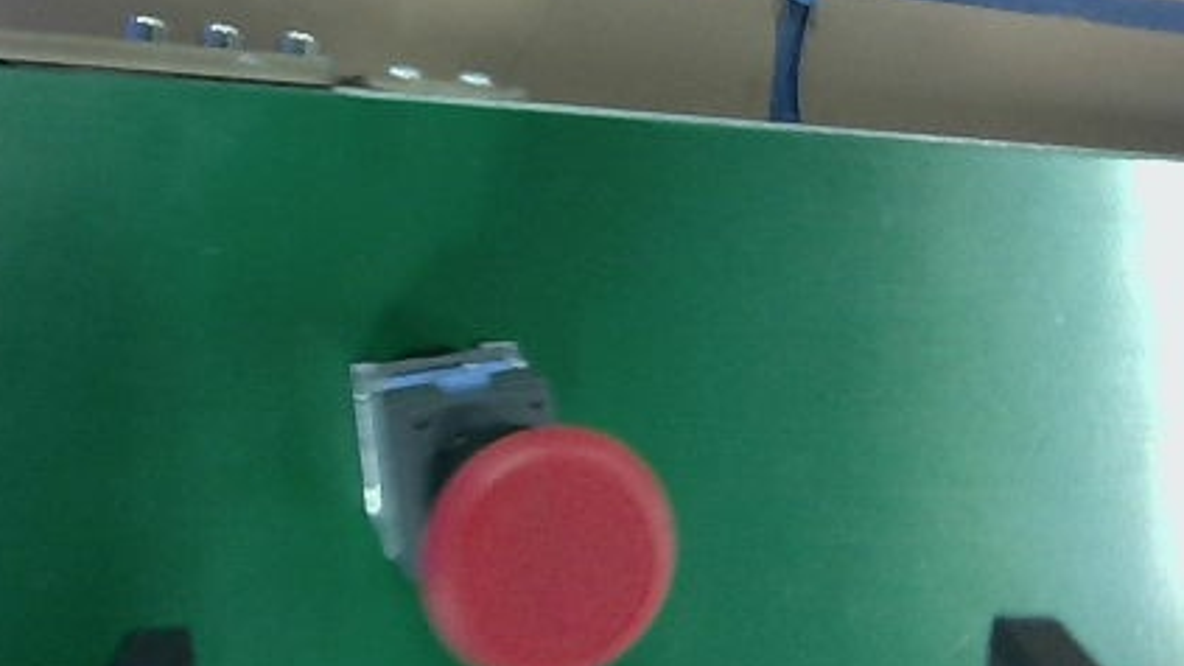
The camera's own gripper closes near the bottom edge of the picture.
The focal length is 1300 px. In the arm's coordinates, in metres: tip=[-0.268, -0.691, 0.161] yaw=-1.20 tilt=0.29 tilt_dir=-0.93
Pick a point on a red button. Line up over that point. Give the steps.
Red button: pixel (550, 544)
Where the gripper would land: (479, 545)
Error right in the picture ≈ 0.012 m
Error up in the picture ≈ -0.002 m
Picture right, in the arm's axes = (cos(yaw), sin(yaw)) = (cos(-1.20), sin(-1.20)) = (0.362, -0.932)
Picture up, in the arm's axes = (-sin(yaw), cos(yaw)) = (0.932, 0.362)
Move = error right * picture right + error up * picture up = 0.012 * (0.362, -0.932) + (-0.002) * (0.932, 0.362) = (0.002, -0.012) m
Goal = tip + move = (-0.268, -0.691) + (0.002, -0.012) = (-0.266, -0.703) m
Distance to move = sqrt(0.002^2 + (-0.012)^2) = 0.012 m
Lined up before moving (within 0.02 m)? 0.012 < 0.02, so yes
